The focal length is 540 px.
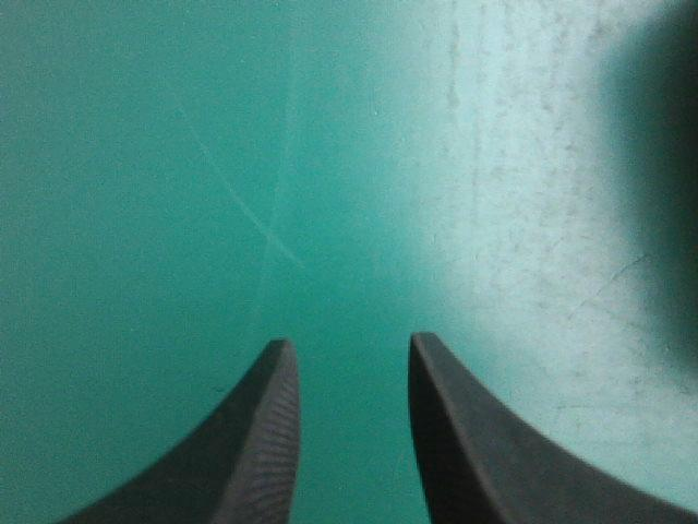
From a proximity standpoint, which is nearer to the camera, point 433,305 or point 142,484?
point 142,484

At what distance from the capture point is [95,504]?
0.06m

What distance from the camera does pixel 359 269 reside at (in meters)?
0.22

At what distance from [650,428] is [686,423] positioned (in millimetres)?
13

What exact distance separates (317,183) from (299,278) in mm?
40

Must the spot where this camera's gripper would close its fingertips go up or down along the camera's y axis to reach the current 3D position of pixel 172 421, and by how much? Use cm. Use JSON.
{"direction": "down", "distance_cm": 4.6}

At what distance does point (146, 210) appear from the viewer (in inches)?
9.15

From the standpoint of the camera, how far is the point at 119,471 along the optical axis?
0.739ft

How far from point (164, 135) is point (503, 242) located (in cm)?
14.9

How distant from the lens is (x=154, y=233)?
231mm

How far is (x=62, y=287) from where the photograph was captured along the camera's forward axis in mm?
235

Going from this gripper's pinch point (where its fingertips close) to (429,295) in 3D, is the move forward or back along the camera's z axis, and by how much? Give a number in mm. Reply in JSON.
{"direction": "forward", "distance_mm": 95}

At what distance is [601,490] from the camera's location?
0.06m

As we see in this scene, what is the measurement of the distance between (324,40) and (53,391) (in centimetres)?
18.8

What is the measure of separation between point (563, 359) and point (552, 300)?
22mm

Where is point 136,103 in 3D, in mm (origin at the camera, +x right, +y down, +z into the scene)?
(-91, -57, 237)

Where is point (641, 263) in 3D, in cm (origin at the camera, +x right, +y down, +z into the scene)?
(11.2, 1.1, 20.6)

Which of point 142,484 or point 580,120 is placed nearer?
point 142,484

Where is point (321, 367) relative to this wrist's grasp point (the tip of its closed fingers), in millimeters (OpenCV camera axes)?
(-11, 22, 98)

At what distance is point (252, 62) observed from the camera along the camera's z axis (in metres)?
0.23

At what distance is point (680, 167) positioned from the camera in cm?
20.6

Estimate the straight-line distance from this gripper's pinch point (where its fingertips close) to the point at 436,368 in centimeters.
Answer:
2.8

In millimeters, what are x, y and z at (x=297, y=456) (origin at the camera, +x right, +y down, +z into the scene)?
(-10, 46, 113)

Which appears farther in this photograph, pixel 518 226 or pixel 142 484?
pixel 518 226

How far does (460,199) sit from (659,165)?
7.5 centimetres
